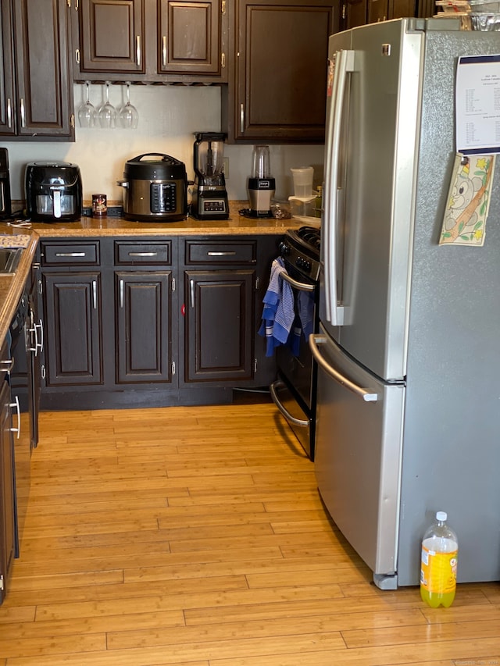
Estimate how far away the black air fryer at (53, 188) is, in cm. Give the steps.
Edges: (53, 161), (53, 222)
True size: about 30.5 cm
Size in pixels = 222 - 161 = 61 px
Focal length: about 850 px
Depth = focal length * true size / size in pixels = 850 * 30.5 / 61 = 425.0 cm
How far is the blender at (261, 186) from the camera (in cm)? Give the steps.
Edges: (261, 145), (261, 217)
True size: about 38.6 cm
Size in pixels = 217 - 145 = 72 px
Depth = focal length * true size / size in pixels = 850 * 38.6 / 72 = 455.7 cm
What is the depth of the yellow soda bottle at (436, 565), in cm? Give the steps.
Edges: (441, 511), (437, 608)
True size: about 29.9 cm
Size in pixels = sqrt((441 - 437)^2 + (608 - 511)^2) = 97 px
Depth = focal length * true size / size in pixels = 850 * 29.9 / 97 = 262.0 cm
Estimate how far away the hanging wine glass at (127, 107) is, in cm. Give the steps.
Edges: (126, 82), (130, 129)
True size: about 24.8 cm
Size in pixels = sqrt((130 - 126)^2 + (129 - 82)^2) = 47 px
Depth = focal length * true size / size in pixels = 850 * 24.8 / 47 = 448.5 cm
